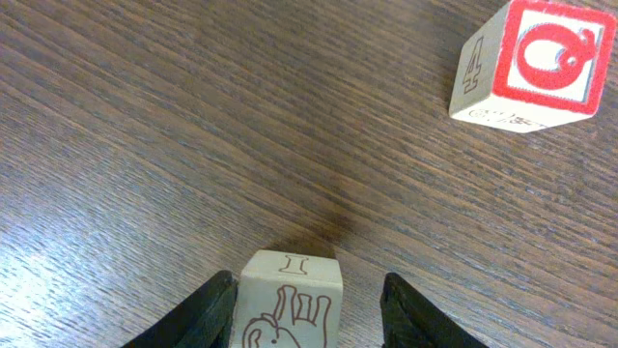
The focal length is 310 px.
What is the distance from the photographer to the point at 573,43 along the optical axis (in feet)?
0.291

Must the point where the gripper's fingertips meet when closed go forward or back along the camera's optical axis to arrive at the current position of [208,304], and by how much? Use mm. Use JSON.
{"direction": "back", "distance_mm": 22}

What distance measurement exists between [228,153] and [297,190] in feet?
0.102

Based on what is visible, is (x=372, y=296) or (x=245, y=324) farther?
(x=372, y=296)

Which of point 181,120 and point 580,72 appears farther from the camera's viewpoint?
point 181,120

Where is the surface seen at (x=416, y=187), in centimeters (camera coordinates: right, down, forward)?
(4.3, 0.5, 12.1)

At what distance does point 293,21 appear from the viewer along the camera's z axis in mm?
124

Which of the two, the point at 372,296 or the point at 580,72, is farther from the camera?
the point at 372,296

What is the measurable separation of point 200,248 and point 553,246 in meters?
0.136

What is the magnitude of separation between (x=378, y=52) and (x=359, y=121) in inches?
1.10

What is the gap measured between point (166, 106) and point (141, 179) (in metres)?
0.031

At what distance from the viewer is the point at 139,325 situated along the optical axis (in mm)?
123

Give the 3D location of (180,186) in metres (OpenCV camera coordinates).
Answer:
(-0.050, 0.005, 0.124)

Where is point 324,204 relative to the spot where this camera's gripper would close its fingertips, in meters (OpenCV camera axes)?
(0.007, -0.023, 0.027)

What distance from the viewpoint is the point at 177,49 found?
0.413 feet

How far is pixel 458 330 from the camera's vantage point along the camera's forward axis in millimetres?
61

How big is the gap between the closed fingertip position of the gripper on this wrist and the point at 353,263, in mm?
32

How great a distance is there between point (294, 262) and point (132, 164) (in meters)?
0.076

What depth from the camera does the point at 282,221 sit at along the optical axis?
122 millimetres

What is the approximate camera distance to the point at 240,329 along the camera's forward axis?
0.087 meters

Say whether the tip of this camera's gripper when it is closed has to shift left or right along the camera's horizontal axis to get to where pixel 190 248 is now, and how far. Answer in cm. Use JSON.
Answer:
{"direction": "left", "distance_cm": 4.5}

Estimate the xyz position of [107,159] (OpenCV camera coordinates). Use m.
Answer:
(-0.080, -0.006, 0.126)

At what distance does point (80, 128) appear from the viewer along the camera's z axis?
126mm

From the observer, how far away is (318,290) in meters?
0.088

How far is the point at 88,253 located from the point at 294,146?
9.3cm
